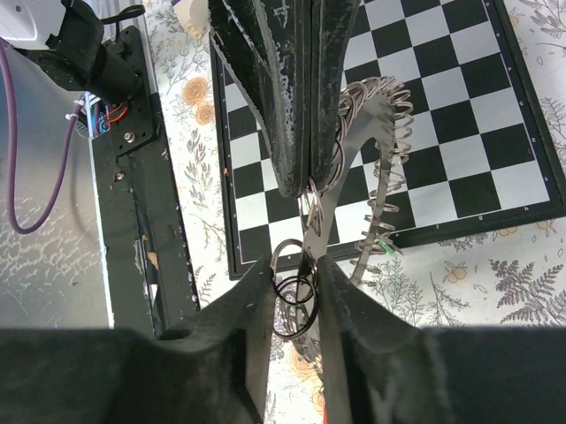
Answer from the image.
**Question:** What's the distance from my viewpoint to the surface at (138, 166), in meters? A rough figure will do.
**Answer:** approximately 0.51 m

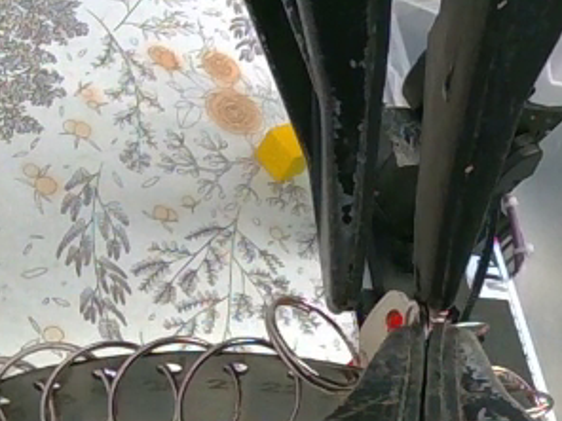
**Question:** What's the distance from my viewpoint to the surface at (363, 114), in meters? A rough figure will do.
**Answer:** approximately 0.12 m

